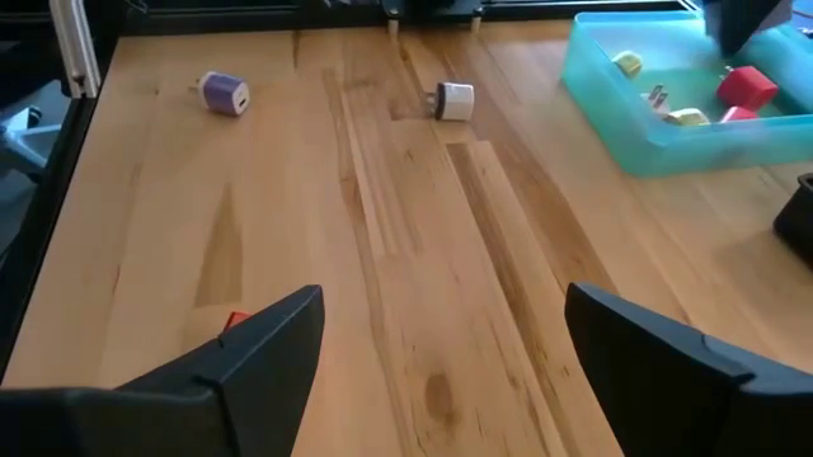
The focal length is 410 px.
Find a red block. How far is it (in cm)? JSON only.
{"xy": [746, 90], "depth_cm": 44.3}
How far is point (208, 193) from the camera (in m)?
0.335
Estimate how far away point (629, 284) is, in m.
0.315
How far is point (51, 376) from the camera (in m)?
0.244
